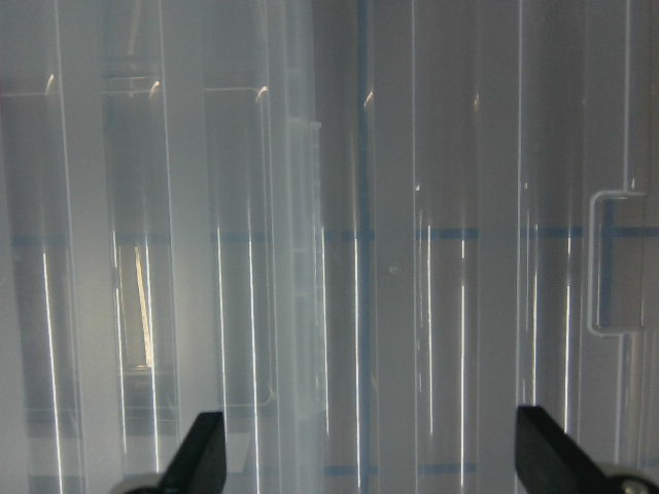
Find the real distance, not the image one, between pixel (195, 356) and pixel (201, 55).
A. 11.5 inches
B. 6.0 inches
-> A.
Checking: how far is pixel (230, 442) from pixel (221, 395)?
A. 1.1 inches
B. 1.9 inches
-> B.
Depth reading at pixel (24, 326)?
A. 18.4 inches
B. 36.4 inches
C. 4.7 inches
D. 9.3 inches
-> A.
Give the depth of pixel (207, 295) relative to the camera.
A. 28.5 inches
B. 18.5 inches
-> B.
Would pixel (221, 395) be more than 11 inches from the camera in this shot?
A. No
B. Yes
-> B.
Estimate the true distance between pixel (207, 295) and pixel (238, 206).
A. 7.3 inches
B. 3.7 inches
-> B.
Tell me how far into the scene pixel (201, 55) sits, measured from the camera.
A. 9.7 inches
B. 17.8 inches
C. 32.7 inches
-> B.
